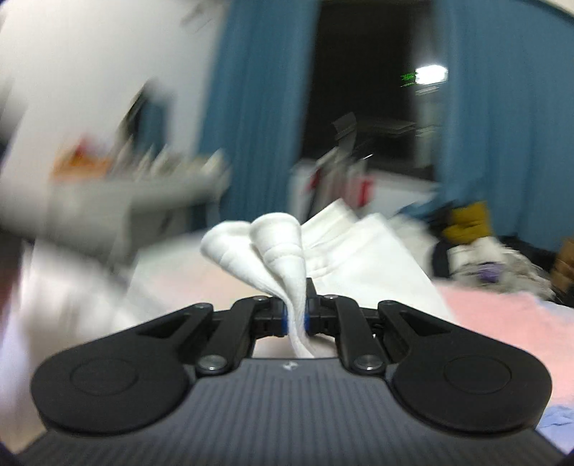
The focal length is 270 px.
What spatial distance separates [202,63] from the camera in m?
1.843

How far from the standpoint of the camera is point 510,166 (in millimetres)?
1198

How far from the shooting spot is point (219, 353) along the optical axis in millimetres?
61

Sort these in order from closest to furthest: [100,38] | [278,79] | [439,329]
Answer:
[439,329], [100,38], [278,79]

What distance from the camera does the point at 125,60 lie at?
1.219 m

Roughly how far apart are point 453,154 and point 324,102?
0.976 m

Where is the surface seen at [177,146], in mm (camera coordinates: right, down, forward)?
(-867, -582, 1823)

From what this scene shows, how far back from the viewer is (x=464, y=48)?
112.5 cm

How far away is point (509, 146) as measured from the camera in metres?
1.177

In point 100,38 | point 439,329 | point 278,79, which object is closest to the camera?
point 439,329

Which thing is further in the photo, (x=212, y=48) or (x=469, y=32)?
(x=212, y=48)

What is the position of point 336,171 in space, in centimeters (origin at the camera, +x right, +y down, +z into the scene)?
(21.6, -26.0, 130.3)

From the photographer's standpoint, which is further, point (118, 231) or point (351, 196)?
point (351, 196)

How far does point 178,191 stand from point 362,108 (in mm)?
1348

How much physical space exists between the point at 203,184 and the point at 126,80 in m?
0.912

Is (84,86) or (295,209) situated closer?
(84,86)

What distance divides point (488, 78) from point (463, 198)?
0.805 meters

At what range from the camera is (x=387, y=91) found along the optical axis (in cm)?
161.9

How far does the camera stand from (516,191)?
47.50 inches

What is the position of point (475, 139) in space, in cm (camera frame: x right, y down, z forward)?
(107.0, -49.6, 123.8)

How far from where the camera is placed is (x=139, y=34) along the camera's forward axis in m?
1.242

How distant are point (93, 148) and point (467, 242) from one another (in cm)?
202.3

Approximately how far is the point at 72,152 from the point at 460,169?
2.127m
